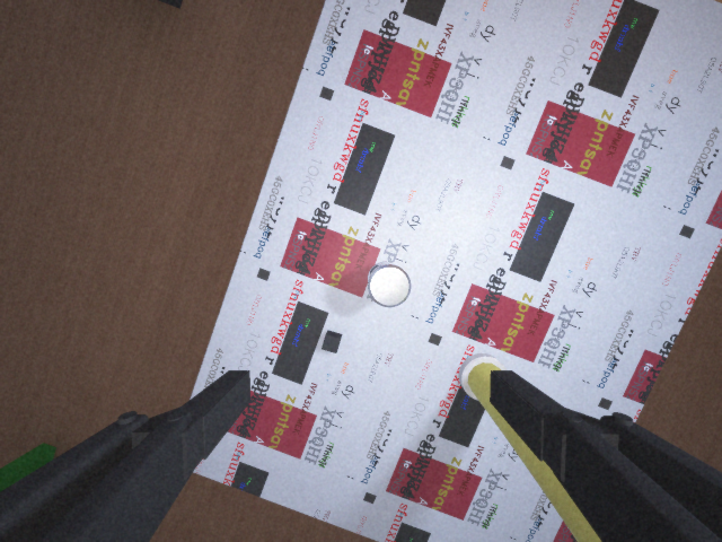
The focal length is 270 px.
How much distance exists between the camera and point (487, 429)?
1.797ft

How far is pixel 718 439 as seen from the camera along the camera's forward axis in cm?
116.6

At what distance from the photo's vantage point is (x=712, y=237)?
0.509 m

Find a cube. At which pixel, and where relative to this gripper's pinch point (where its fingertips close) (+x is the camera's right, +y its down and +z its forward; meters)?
[332,341], offset (-0.058, 0.081, 0.386)

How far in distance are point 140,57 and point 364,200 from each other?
1.306 metres

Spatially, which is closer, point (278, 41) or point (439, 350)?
point (439, 350)

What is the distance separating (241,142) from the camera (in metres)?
1.117

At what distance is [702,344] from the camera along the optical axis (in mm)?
1137

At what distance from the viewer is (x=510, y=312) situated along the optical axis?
529 millimetres

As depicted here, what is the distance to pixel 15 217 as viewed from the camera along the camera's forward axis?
1.162 meters

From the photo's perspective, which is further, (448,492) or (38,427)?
(38,427)

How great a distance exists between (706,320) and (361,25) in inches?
67.30

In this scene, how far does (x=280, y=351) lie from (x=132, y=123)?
124.6cm

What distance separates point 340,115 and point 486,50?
0.958 feet

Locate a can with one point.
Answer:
(388, 285)

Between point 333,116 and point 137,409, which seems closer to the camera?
point 333,116

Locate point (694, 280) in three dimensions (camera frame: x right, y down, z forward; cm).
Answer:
(63.8, 1.8, 51.6)

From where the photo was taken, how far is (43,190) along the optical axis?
1.151m

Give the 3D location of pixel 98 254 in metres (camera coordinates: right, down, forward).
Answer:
(-1.134, -0.071, 1.166)
